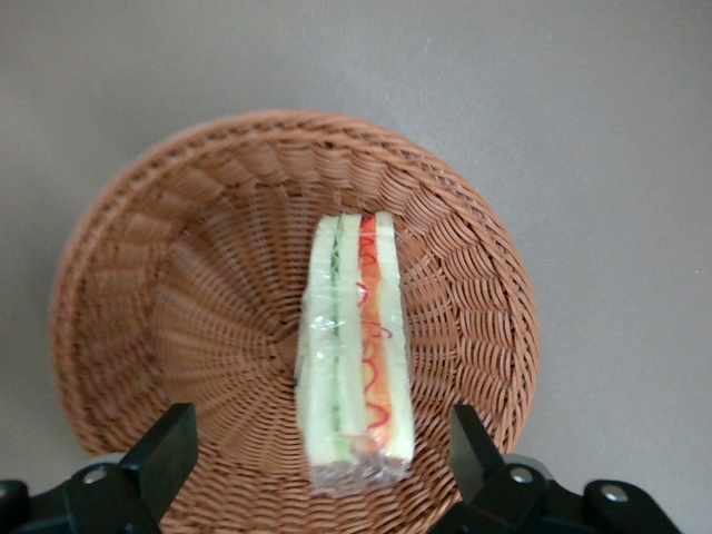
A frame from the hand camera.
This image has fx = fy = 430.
Question: Question for the scene: gripper goes 1 inch ahead in its facing direction — is the sandwich at (356,350) still beyond it?
Answer: Yes

Question: Which side would I find the sandwich at (356,350) on relative to my fingers, left or right?
Answer: Right

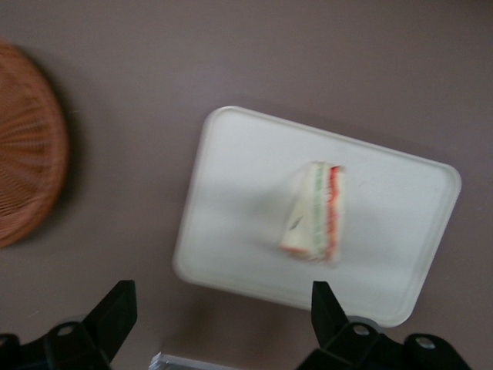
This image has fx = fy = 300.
Question: Question for the scene: gripper goes 20 inches ahead in its facing direction — is the tray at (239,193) still beyond it?
Answer: No

Question: Which side would I find the sandwich on relative to my fingers, left or right?
Answer: Right

